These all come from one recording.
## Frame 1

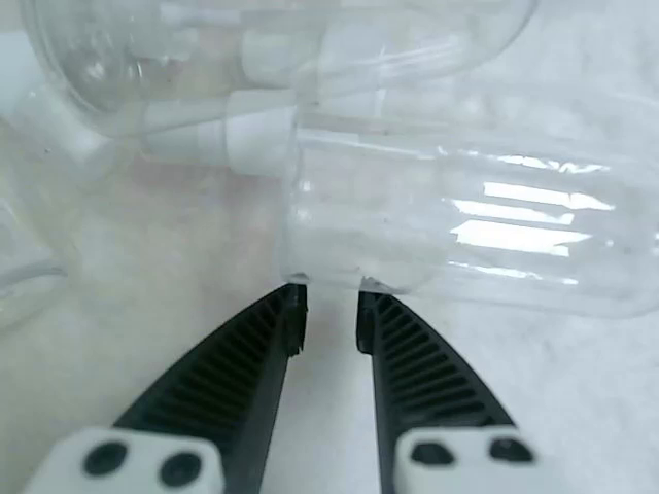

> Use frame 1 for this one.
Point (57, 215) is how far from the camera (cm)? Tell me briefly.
Roughly 16.4 cm.
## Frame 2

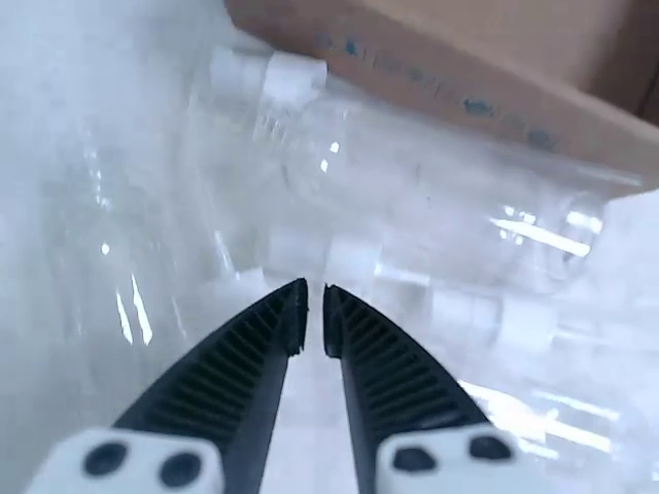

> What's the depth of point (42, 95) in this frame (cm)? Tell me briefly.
It's about 18.0 cm away.
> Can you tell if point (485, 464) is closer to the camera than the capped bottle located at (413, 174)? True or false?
true
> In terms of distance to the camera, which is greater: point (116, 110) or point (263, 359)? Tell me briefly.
Point (116, 110), by depth.
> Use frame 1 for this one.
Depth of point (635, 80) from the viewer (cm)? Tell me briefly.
17.5 cm or so.
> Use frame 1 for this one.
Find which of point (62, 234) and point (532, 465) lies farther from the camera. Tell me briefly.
point (62, 234)
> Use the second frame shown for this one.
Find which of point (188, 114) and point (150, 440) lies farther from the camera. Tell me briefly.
Point (188, 114) is further away.
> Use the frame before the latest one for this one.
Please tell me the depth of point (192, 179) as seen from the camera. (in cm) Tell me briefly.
Maybe 16.3 cm.
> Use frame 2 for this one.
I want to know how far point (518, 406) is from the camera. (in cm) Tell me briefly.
Point (518, 406) sits about 18.2 cm away.
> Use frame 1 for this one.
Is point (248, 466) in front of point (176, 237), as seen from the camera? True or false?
true
